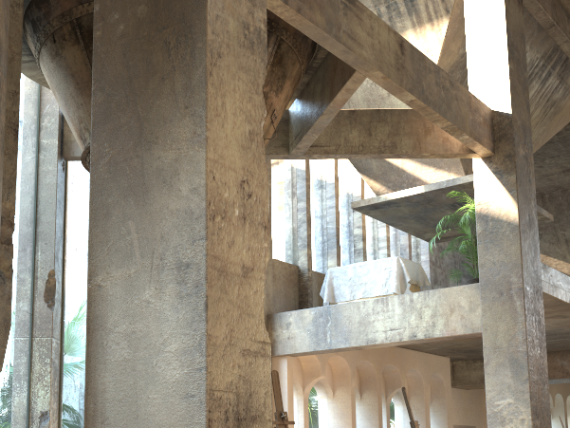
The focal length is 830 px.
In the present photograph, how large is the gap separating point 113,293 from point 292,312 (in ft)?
27.2

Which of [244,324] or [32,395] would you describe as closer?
[244,324]

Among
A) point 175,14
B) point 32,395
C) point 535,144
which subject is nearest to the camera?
point 175,14

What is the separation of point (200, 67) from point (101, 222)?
1.23m

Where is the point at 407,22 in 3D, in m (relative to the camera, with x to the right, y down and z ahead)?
(2.01, -3.10, 14.19)

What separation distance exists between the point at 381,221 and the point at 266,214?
10.9 m

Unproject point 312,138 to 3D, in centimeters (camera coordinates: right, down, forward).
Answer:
(35, -96, 1097)

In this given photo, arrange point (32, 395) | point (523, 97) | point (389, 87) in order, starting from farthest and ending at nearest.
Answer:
point (523, 97), point (32, 395), point (389, 87)

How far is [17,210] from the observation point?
44349 mm

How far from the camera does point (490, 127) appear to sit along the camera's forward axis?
1168 centimetres

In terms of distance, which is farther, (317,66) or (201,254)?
(317,66)

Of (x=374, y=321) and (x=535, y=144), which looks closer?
(x=374, y=321)

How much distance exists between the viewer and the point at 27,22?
9267 millimetres

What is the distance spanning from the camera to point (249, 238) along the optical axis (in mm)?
5399

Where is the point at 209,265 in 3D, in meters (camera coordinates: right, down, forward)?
(-0.46, 0.31, 5.02)

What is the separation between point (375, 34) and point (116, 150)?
14.4 feet

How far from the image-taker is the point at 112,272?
5511mm

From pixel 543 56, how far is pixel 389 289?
19.4 feet

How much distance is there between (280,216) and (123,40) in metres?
28.2

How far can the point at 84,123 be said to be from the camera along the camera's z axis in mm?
8976

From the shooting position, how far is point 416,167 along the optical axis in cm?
1512

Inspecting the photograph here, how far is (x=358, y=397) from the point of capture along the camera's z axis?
52.2 ft

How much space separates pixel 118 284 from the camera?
545cm
